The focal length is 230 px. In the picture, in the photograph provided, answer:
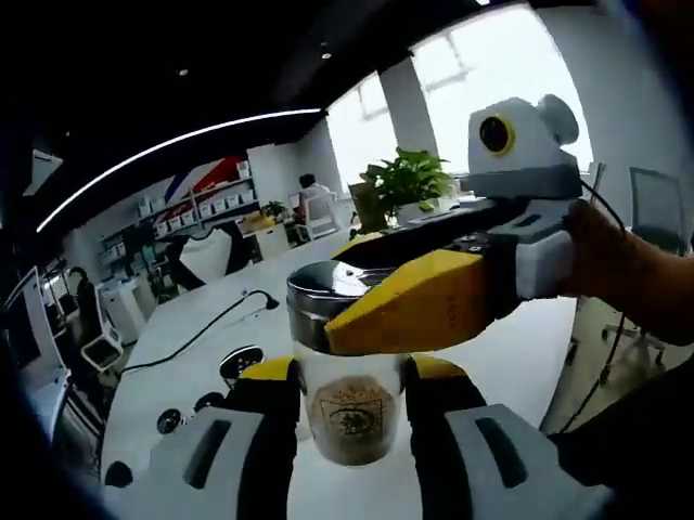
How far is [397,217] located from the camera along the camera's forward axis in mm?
953

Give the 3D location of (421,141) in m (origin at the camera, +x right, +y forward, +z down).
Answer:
(0.833, 2.485, -1.458)

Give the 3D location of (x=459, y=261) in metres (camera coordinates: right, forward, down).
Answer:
(0.029, 0.059, 0.001)

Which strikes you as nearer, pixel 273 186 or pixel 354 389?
pixel 354 389

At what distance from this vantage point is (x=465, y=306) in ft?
0.193

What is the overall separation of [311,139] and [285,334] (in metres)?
5.136

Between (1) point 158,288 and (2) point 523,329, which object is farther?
(1) point 158,288

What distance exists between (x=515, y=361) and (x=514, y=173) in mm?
260

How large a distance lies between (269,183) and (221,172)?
120.3 cm

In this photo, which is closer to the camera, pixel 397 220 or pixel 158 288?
pixel 397 220

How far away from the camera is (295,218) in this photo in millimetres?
3095

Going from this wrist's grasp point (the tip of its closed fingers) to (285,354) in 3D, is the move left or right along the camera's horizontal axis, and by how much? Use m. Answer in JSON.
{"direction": "left", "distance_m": 0.123}

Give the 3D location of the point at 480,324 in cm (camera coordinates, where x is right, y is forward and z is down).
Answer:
(4.0, 6.1, 2.1)

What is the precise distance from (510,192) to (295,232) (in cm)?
320.3

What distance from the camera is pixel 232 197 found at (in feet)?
14.334

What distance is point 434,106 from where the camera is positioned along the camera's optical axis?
2139 millimetres

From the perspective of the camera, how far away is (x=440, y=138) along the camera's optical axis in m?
2.282

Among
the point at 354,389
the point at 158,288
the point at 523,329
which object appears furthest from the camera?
the point at 158,288

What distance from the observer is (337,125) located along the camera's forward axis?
374.1 centimetres

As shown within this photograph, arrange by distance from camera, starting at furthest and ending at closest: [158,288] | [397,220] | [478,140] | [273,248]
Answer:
[158,288] > [273,248] > [397,220] > [478,140]

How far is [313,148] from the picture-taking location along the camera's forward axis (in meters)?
4.676

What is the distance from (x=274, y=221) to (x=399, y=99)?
92.87 inches

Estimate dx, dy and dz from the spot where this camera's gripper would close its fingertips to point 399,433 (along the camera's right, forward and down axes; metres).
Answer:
(0.053, 0.070, 0.144)

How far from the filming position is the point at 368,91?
9.276 feet

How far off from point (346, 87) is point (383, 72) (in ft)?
2.853

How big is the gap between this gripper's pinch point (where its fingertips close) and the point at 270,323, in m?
0.437

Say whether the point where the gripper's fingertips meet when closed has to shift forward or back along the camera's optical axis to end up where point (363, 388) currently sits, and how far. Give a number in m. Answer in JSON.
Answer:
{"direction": "back", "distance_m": 0.047}
